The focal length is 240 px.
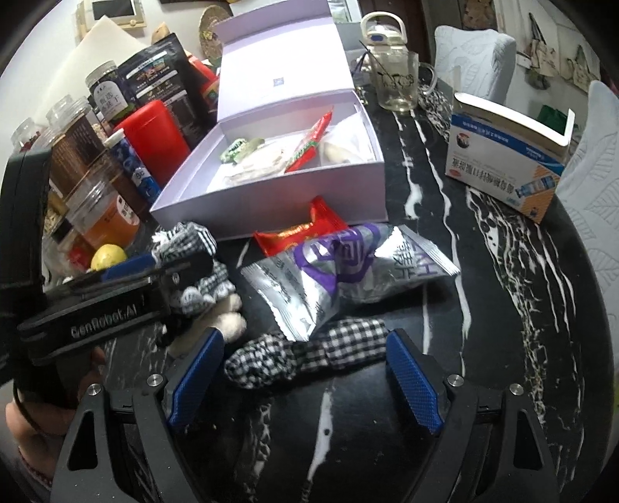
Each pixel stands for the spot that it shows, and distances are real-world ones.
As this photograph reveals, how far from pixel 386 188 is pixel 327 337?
161 mm

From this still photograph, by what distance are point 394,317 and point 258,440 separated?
11.8 cm

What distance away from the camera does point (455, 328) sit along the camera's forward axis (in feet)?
0.416

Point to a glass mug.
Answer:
(399,81)

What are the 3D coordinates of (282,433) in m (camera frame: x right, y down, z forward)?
(-0.013, 0.102, 0.117)

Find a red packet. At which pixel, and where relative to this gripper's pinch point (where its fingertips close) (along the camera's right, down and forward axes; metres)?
[298, 232], offset (-0.005, -0.057, 0.029)

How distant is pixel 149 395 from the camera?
0.204 feet

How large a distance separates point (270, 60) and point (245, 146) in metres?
0.169

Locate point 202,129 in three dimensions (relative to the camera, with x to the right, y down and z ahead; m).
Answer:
(-0.199, -0.262, 0.380)

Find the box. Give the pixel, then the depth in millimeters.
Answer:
[271, 217], 199 millimeters

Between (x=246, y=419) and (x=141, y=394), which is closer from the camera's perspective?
(x=141, y=394)

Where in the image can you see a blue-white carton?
(507, 155)

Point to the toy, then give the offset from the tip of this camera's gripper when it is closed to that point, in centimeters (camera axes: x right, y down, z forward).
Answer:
(306,356), offset (0.0, 1.3, -0.9)

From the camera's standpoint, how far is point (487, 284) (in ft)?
0.442

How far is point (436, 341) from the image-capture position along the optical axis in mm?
127

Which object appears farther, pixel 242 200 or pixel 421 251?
pixel 242 200

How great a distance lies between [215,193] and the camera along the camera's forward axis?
180mm

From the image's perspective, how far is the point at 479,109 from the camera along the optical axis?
12.7cm

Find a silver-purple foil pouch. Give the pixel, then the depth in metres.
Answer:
(341,279), 0.128 metres

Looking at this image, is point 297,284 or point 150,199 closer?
point 297,284

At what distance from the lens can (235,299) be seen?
0.504 ft

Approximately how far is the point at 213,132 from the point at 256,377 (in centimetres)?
34.7

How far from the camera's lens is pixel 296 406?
0.414 feet
